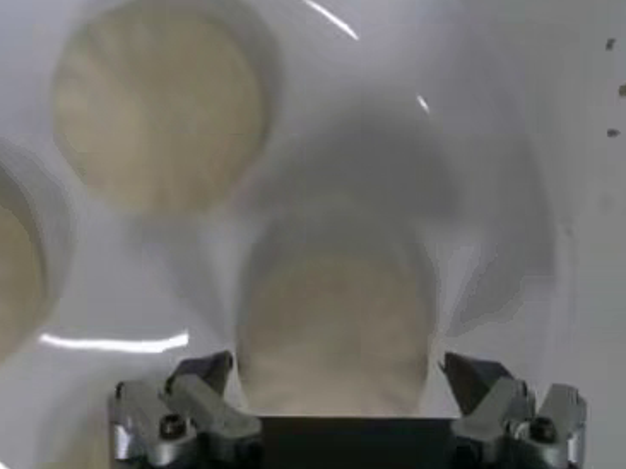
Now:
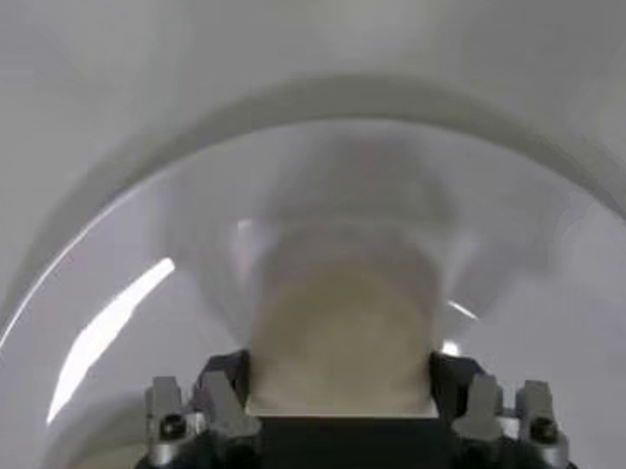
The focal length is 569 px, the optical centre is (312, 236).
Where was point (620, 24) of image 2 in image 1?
out of view
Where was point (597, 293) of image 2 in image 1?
[425, 77]
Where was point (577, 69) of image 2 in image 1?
out of view
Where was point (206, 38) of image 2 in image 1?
out of view
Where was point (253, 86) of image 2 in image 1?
out of view
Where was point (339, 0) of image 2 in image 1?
out of view
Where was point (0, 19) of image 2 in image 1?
out of view
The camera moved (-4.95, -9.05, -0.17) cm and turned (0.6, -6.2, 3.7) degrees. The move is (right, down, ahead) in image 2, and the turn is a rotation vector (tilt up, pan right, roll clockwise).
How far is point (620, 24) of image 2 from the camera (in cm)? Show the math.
In image 1: out of view, so can't triangulate
Depth by eye ≈ 23.4 cm
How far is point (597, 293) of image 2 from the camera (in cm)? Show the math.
In image 1: (425, 77)
Lens distortion: small
Without the rotation = (425, 77) rotated by (-0.6, 6.2, -3.7) degrees = (479, 70)
Parallax in y = 70 - 293 = -223 px
Pixels from centre = 70 - 236 = -166 px
Depth = (focal length · move down - pixels from centre · move ahead) / parallax = (569 · (-9.05) - (-166) · (-0.17)) / (-223) = (-5149.45 - 28.22) / (-223) = -5177.67 / (-223) = 23.2 cm
